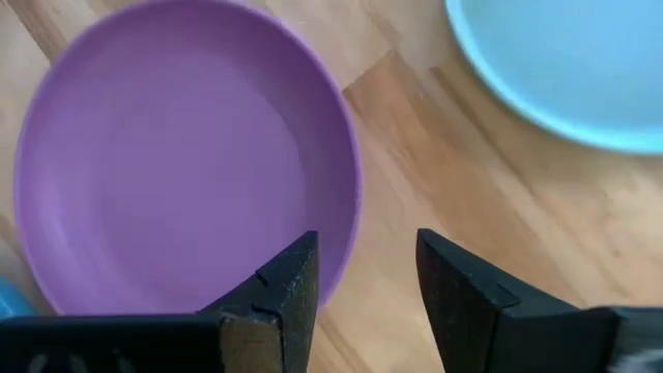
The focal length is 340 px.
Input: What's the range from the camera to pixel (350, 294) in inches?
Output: 7.3
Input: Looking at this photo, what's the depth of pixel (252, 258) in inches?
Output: 7.7
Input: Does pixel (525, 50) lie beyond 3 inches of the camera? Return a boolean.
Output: true
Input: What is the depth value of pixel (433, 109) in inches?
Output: 7.0
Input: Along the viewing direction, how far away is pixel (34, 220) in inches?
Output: 7.6
